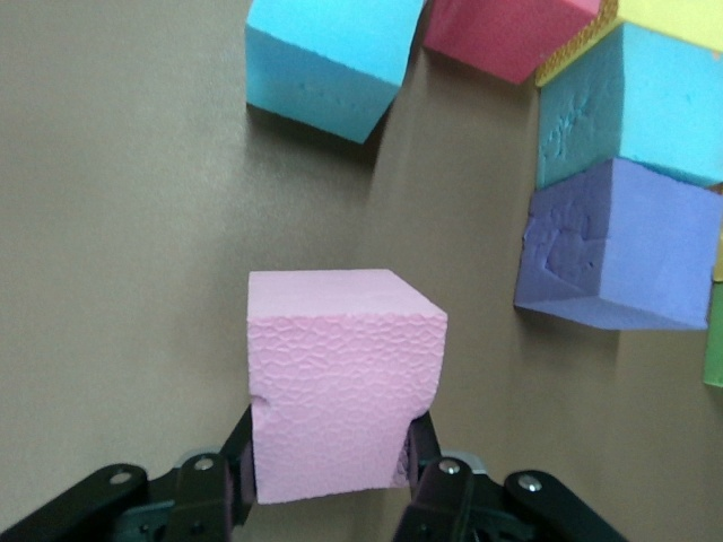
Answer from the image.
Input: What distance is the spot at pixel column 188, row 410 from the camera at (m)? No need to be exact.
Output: That's 0.19m.
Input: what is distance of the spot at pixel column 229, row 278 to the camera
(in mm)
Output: Depth: 196mm.
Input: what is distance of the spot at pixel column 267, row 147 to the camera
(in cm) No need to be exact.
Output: 21cm.
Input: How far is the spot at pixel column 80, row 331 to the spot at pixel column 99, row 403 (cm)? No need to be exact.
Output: Around 3cm, point to point.
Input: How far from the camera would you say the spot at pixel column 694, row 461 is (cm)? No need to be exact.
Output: 25cm, roughly.
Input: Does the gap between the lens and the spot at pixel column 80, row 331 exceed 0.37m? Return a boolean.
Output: False
